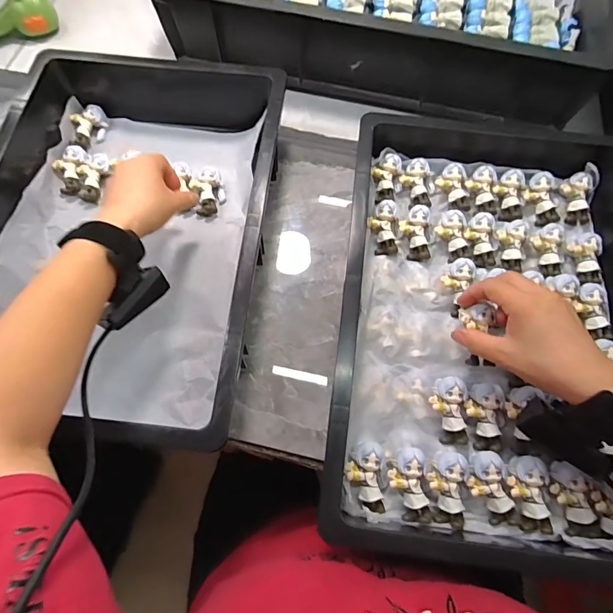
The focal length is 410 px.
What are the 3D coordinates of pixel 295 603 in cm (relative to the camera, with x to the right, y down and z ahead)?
(-0.7, 19.0, 26.2)

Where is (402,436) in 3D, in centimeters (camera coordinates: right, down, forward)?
(9.2, 12.5, 39.4)

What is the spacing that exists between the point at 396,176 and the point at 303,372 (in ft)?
0.845

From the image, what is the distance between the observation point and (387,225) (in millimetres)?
463

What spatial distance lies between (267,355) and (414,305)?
17.1 cm

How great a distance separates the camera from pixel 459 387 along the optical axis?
38.5 centimetres

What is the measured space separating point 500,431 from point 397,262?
7.97 inches

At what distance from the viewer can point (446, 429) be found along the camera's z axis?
0.384 meters

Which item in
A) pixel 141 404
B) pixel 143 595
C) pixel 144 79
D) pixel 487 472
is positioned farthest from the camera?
pixel 144 79

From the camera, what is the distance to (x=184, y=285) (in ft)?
1.511

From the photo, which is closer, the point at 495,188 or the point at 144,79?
the point at 495,188

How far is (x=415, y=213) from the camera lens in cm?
46.3

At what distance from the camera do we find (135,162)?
36.4cm

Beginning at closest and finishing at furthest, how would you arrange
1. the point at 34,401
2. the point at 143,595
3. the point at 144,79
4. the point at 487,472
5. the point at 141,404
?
the point at 34,401, the point at 487,472, the point at 141,404, the point at 143,595, the point at 144,79

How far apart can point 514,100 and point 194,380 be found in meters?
0.532

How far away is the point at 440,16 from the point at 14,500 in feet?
2.228

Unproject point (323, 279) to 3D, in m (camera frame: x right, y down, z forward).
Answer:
(0.020, -0.032, 0.489)

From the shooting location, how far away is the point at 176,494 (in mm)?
587

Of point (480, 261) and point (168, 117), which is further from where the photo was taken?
point (168, 117)

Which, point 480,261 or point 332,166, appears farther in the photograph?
point 332,166

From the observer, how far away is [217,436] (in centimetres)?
34.0

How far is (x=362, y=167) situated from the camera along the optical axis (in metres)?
0.443

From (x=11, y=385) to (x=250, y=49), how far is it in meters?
0.524
